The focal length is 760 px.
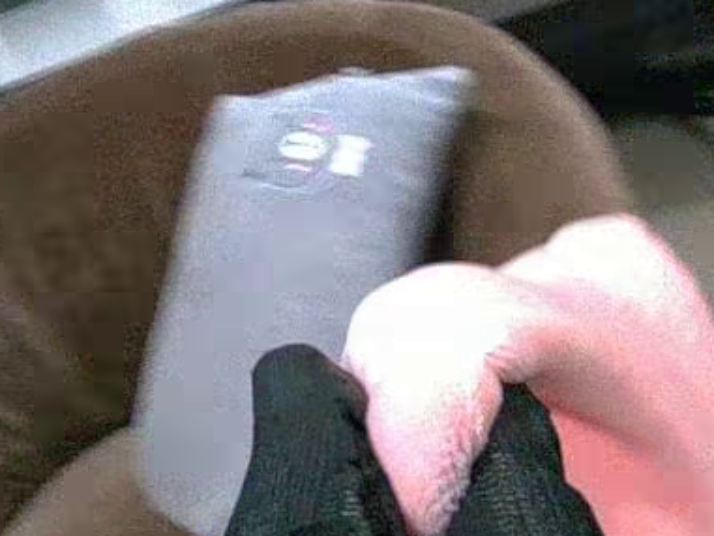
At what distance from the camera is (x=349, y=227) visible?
54.1 centimetres

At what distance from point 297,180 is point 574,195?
197 millimetres

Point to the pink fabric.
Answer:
[615, 360]

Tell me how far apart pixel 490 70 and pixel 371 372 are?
58.2 centimetres

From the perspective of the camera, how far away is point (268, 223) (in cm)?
56.3

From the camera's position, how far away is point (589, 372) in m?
0.09

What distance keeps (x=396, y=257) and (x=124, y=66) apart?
430 millimetres

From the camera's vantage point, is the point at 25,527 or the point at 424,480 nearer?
the point at 424,480

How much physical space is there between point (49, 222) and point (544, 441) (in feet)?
2.64

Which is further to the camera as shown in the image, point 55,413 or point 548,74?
point 55,413

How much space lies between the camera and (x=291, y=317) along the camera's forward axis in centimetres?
54.1

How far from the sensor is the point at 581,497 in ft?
0.21

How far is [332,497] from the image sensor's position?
0.06 metres

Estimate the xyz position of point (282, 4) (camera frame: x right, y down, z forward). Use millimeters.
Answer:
(-78, -271, 799)

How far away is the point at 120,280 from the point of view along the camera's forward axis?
796 mm

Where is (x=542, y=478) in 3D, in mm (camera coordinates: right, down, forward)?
(16, 18, 64)

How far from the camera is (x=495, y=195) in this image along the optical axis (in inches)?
22.21

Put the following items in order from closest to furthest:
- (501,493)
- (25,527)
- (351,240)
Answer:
(501,493) < (351,240) < (25,527)
